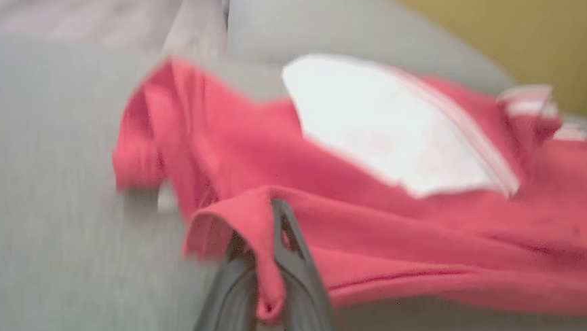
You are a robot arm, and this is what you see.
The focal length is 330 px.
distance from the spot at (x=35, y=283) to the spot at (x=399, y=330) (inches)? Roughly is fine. 6 in
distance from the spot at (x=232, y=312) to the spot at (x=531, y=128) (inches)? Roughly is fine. 10 in
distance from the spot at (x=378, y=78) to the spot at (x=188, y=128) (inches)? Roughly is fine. 6 in
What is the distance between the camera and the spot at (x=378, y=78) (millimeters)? 249 mm
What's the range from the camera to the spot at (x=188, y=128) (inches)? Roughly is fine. 6 in
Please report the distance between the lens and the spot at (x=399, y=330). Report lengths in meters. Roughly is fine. 0.14 m
